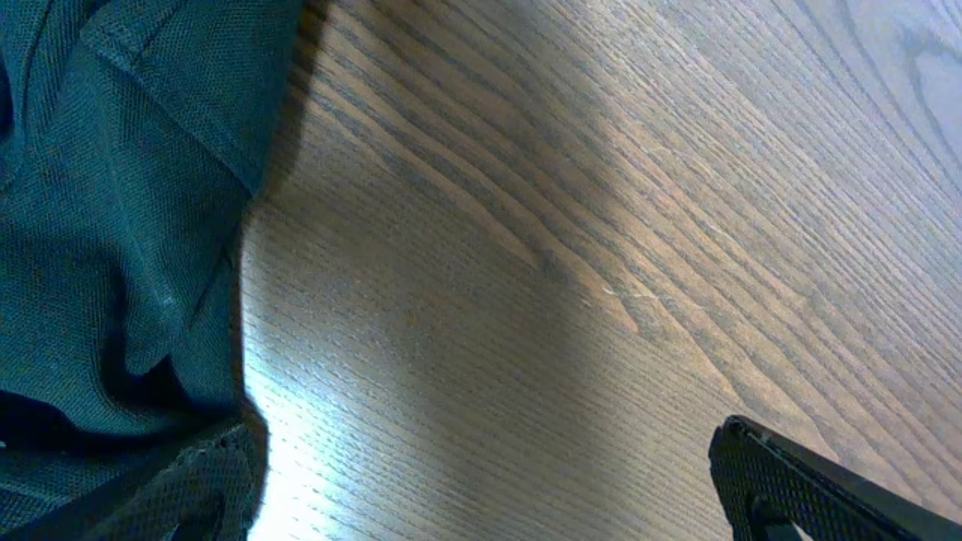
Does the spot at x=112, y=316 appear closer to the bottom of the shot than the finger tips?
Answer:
No.
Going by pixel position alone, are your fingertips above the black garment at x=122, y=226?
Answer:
No.
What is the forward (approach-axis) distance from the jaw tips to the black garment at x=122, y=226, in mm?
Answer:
58 millimeters.
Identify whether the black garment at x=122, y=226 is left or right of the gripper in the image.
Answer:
Left.
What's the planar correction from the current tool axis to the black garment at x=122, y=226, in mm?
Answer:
103 millimeters left; 23 millimeters up.
